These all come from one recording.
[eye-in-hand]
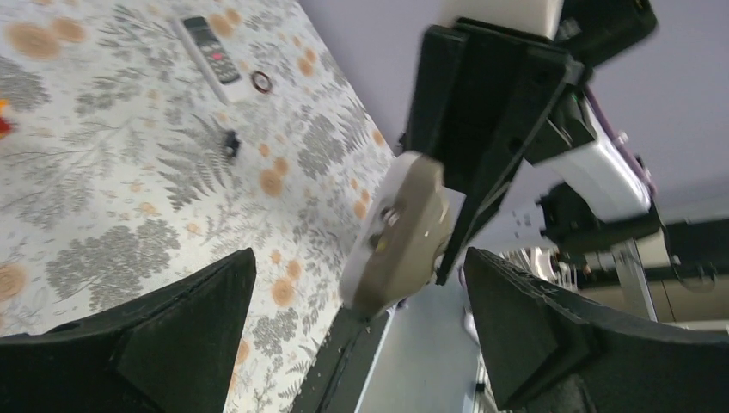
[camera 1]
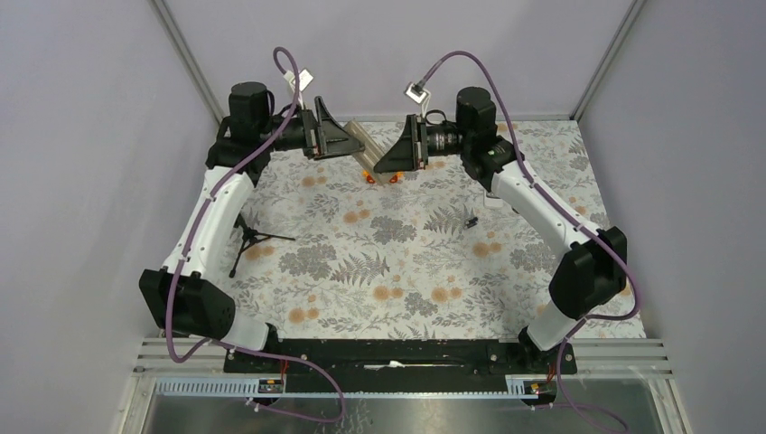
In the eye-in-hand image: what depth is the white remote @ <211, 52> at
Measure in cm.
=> The camera is 54.3 cm from the white remote @ <211, 52>.
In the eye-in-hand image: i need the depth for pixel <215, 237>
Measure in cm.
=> Somewhere near 49.2 cm.
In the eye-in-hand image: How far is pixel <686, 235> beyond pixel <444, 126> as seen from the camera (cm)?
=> Close to 64.4 cm.
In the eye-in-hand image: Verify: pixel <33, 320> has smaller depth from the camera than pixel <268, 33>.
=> Yep
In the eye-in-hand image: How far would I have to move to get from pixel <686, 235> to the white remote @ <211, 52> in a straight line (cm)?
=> Looks like 105.6 cm.
